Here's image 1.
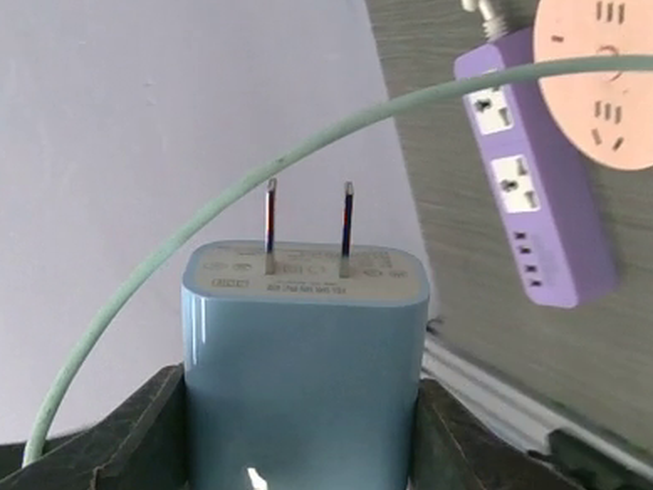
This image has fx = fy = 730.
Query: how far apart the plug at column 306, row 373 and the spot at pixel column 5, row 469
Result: The distance is about 0.142 m.
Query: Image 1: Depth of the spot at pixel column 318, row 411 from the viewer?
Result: Looks like 0.124 m.
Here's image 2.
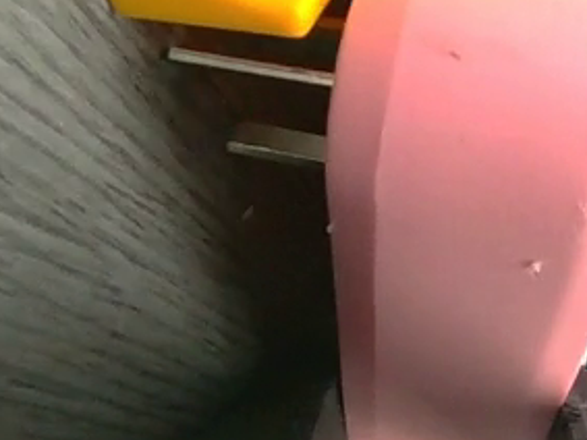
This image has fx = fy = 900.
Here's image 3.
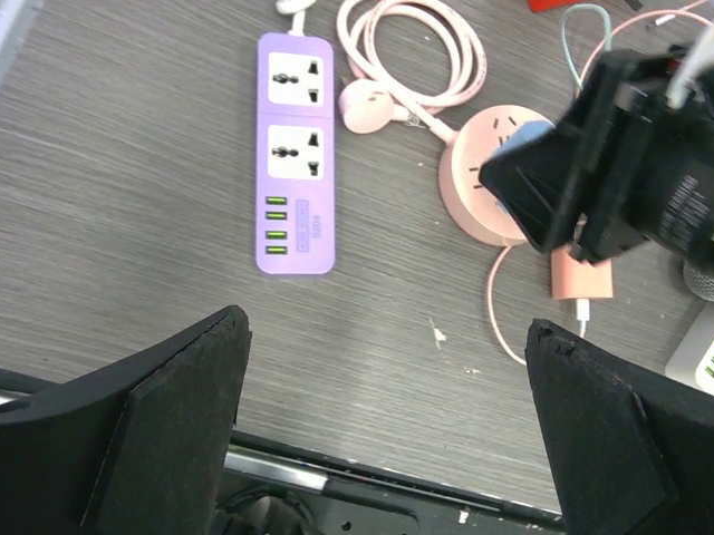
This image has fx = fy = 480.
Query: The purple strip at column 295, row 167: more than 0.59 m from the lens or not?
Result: No
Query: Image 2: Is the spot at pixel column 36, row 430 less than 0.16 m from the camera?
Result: Yes
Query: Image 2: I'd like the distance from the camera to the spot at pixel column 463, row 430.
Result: Roughly 0.121 m from the viewpoint.
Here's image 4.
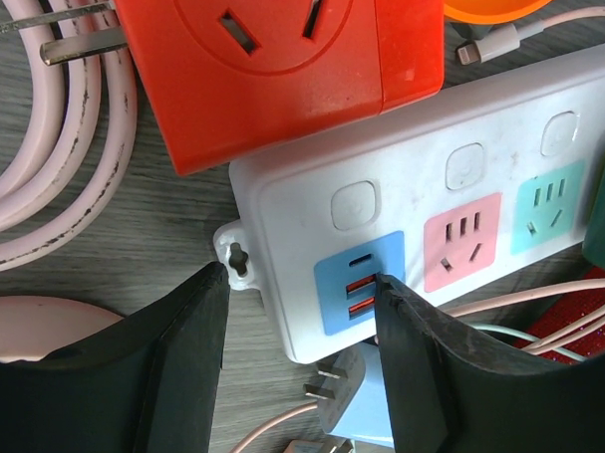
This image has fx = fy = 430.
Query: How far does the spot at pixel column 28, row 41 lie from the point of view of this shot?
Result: It's 0.103 m away.
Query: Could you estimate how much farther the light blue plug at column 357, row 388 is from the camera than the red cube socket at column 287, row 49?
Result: Approximately 0.107 m.
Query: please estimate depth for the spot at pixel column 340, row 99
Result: Close to 0.083 m.
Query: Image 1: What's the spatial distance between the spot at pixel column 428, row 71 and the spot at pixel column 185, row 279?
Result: About 0.435 m apart.
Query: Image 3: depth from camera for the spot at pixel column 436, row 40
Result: 0.372 m from the camera.
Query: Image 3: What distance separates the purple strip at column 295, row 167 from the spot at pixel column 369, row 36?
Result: roughly 0.125 m
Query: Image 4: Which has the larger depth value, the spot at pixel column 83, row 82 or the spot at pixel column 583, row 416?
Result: The spot at pixel column 83, row 82 is the farther one.
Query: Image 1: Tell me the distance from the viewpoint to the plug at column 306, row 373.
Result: Looks like 0.122 m.
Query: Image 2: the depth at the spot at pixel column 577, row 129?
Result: Close to 0.077 m.
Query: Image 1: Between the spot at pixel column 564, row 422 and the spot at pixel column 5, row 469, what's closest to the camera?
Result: The closer one is the spot at pixel column 5, row 469.
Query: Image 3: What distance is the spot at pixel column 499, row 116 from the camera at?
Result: 0.342 m.
